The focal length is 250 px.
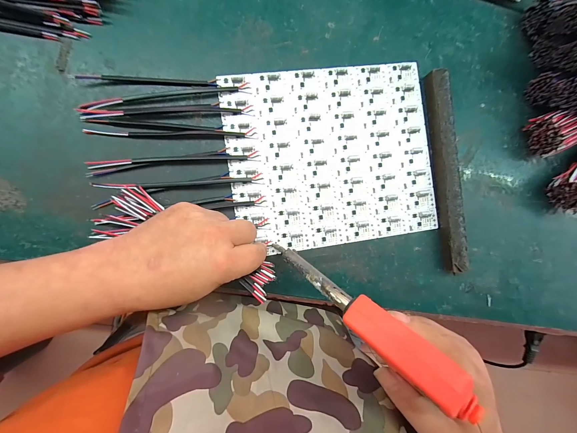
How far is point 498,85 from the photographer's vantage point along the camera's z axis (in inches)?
12.91

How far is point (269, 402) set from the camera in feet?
0.642

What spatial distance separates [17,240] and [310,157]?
0.312 m

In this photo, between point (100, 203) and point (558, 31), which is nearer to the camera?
point (100, 203)

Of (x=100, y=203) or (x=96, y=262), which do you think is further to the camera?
(x=100, y=203)

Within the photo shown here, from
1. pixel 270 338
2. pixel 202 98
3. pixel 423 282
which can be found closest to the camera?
pixel 270 338

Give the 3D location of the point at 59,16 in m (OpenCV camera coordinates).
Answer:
(-0.232, -0.203, 0.252)

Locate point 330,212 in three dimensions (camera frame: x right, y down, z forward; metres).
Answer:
(0.048, -0.004, 0.288)

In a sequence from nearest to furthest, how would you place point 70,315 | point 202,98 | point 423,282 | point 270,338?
point 70,315
point 270,338
point 202,98
point 423,282

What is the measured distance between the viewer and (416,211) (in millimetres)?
301

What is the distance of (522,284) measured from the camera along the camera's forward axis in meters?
0.319

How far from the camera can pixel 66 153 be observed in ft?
0.824

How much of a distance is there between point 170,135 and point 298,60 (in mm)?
170

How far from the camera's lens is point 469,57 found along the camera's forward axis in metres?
0.324

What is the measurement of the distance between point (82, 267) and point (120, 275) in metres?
0.025

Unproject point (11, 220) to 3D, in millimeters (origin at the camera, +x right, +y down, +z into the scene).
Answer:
(-276, 3, 247)

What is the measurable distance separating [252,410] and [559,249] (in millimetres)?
426

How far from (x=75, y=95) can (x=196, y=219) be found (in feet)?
0.669

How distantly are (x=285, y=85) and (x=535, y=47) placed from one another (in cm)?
34.4

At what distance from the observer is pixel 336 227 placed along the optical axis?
0.948 feet

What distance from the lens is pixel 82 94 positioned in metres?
0.260

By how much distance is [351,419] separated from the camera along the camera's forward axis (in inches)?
8.13

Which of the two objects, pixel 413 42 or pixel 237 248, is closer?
pixel 237 248
